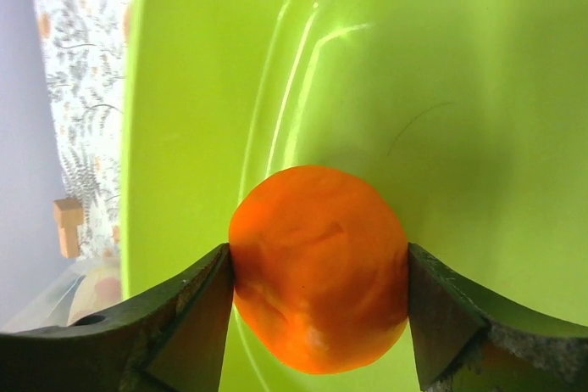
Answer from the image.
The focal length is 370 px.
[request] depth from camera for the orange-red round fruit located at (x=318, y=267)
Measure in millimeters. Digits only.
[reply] 120
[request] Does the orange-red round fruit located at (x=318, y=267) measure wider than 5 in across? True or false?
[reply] False.
